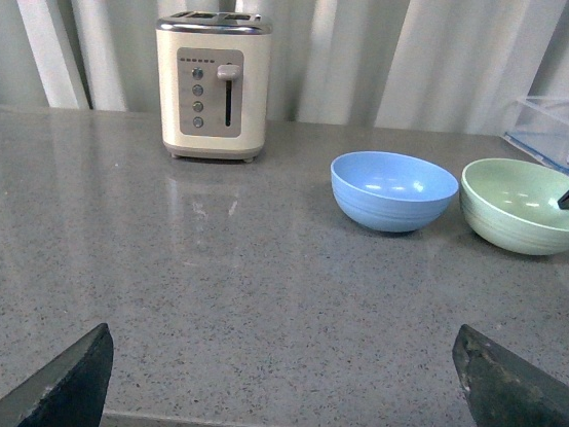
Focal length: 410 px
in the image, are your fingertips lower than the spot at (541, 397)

No.

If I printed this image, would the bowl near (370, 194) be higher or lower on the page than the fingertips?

Higher.

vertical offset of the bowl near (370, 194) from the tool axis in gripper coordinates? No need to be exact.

8 cm down.

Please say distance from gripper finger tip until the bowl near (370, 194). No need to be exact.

32 cm.

